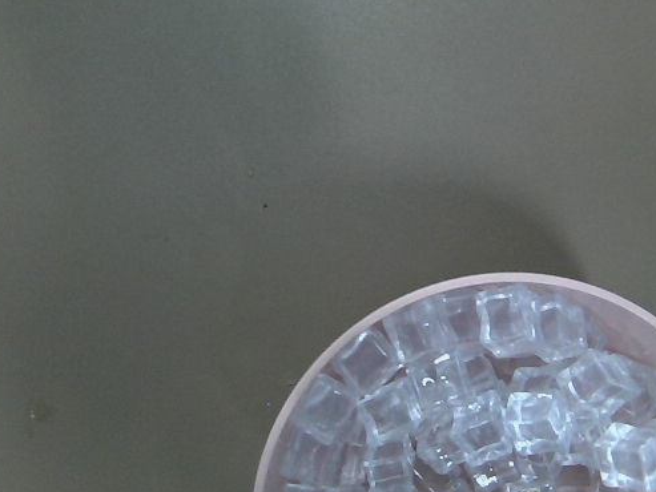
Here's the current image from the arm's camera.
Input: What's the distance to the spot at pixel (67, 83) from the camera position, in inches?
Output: 12.7 in
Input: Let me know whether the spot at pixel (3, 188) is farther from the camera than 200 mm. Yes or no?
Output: Yes
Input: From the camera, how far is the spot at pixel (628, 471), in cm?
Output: 24.8 cm
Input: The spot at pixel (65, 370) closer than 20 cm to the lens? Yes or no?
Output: No
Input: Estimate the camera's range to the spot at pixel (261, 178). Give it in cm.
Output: 32.4 cm
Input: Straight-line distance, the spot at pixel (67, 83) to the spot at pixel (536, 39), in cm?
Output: 24.1 cm
